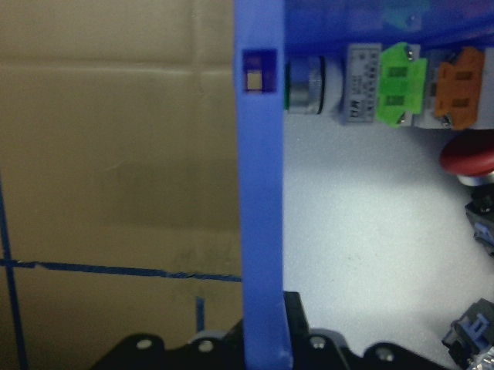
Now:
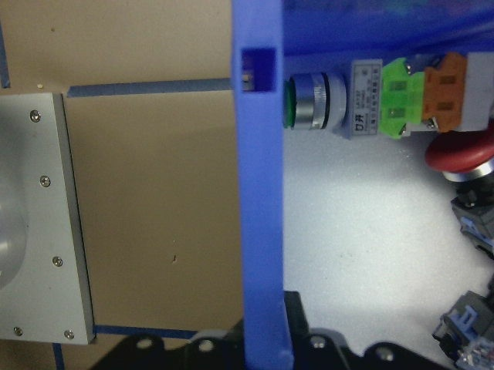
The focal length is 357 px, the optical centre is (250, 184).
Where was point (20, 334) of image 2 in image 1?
out of view
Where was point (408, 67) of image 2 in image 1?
moved
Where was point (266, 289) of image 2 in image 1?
moved
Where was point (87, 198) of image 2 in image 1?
out of view
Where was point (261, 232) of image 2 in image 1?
moved
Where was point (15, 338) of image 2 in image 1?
out of view
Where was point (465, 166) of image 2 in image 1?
moved
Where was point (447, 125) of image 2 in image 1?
moved
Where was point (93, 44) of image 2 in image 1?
out of view
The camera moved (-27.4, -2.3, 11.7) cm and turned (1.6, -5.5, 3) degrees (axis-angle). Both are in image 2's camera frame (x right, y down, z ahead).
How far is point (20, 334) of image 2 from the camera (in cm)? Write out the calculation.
Same point in image 1: out of view, so can't triangulate
Depth by eye: about 37.5 cm
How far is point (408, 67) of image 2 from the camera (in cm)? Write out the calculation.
Same point in image 1: it moved, so can't triangulate
Depth by eye: about 22.6 cm
